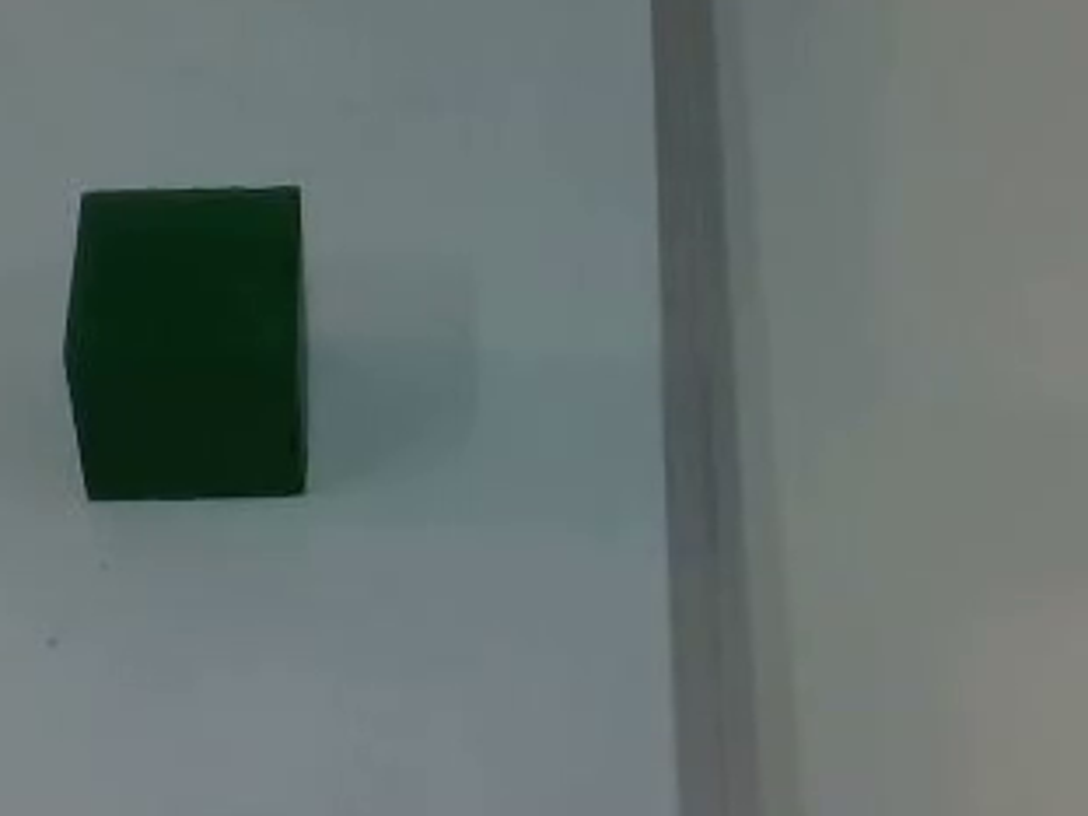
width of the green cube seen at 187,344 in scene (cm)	4.8
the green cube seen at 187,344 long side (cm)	6.7
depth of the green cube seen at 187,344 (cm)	43.5
